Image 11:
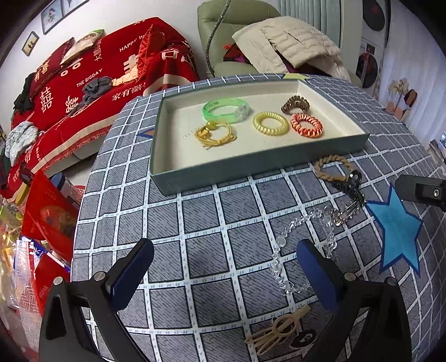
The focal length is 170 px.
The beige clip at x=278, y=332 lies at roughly 0.094 m from the camera.
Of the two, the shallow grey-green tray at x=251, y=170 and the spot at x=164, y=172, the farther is the shallow grey-green tray at x=251, y=170.
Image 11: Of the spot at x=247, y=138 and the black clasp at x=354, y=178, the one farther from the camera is the spot at x=247, y=138.
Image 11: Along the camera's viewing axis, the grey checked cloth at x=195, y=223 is 0.161 m out.
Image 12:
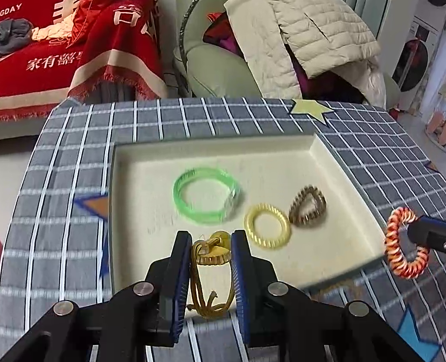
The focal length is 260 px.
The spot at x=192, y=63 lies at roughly 0.763 m from the camera.
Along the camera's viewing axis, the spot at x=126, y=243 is 0.248 m out.
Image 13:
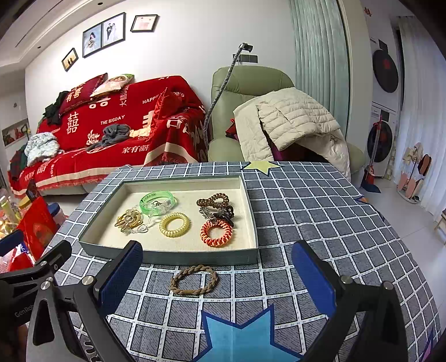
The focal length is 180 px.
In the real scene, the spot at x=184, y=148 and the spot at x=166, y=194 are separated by 0.673 m, point to point.
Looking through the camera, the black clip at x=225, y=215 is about 0.302 m away.
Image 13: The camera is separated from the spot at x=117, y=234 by 0.276 m.
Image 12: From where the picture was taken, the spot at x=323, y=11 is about 0.642 m away.
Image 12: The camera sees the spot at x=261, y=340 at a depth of 0.064 m.
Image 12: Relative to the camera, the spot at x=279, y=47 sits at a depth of 0.670 m.
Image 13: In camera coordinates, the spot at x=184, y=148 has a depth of 1.005 m.
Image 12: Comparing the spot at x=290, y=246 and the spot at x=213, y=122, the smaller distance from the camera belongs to the spot at x=290, y=246.
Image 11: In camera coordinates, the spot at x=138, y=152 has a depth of 0.235 m.
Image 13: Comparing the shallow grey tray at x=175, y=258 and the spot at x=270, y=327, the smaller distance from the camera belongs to the spot at x=270, y=327.
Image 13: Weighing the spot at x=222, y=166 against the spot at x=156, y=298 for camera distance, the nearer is the spot at x=156, y=298.
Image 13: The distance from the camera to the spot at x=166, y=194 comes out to 0.376 m.
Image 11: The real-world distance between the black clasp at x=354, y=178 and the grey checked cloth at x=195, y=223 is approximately 0.181 m.
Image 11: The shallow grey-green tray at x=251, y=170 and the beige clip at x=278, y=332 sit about 0.156 m from each other.
